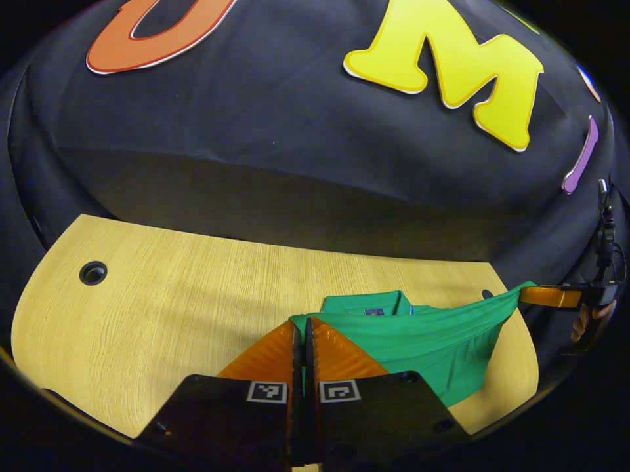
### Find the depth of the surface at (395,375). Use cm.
About 6.3 cm

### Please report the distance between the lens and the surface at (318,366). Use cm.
About 8.4 cm

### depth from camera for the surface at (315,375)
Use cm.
About 7.6 cm

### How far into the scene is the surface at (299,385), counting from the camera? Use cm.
About 6.6 cm

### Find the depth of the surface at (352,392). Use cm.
About 5.5 cm

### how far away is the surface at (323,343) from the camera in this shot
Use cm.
About 10.9 cm

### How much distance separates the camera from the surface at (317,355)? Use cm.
About 9.4 cm

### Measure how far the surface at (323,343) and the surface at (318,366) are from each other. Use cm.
About 2.6 cm

